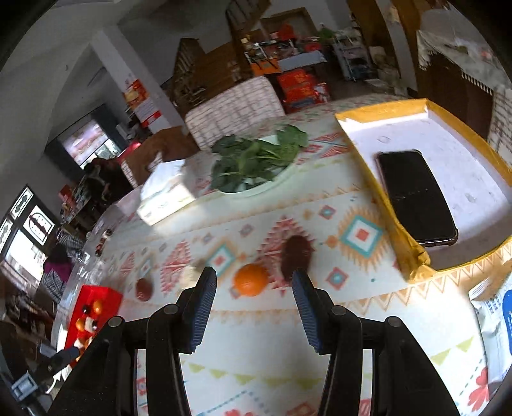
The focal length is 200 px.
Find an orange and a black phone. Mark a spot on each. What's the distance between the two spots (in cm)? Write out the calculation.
Orange: at (251, 283), depth: about 18.8 cm
Black phone: at (416, 195), depth: about 16.7 cm
Gap across the image: about 21.0 cm
Depth gap = 18.8 - 16.7 = 2.1 cm
Total distance = sqrt(gap across the image^2 + depth gap^2) = sqrt(21.0^2 + 2.1^2) = 21.1 cm
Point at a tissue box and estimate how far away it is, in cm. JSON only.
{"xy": [166, 189], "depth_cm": 39.0}
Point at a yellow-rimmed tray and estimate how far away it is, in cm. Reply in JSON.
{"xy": [361, 144], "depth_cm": 28.1}
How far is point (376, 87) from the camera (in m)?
1.90
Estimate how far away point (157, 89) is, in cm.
205.1
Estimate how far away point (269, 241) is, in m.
0.25
